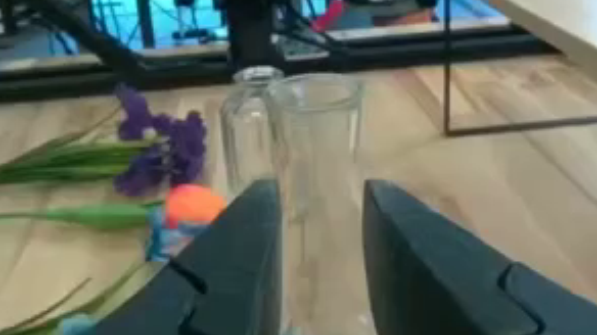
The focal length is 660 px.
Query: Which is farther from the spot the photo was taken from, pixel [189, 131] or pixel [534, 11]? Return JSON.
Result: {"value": "pixel [189, 131]"}
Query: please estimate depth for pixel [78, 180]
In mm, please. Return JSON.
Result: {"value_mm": 543}
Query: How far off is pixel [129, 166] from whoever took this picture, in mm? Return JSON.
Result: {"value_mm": 516}
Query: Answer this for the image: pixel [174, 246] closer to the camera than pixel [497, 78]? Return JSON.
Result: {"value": true}
